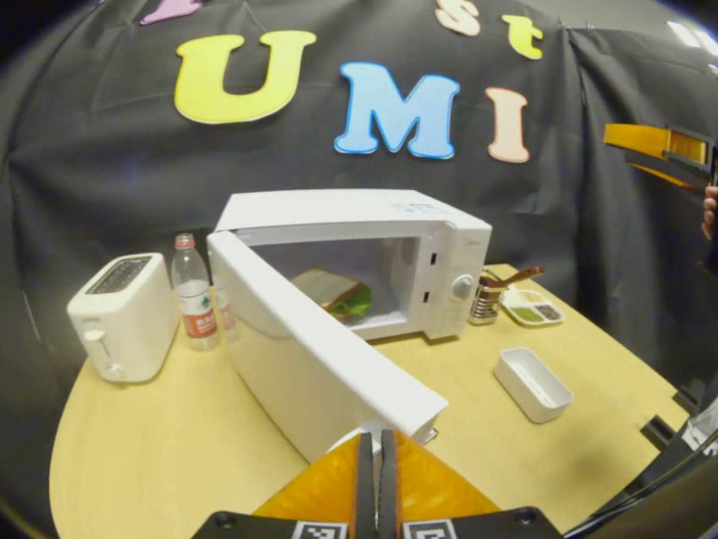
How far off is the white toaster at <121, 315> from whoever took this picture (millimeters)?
Roughly 363 millimeters.
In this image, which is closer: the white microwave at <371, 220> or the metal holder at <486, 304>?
The white microwave.
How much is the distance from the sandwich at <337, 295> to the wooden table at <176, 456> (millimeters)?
Roughly 423 millimeters.
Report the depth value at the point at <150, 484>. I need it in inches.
Roughly 9.3 inches.
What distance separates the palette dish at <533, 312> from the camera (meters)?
Roughly 0.705 meters.
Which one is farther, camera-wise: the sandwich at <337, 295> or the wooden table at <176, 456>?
The sandwich.
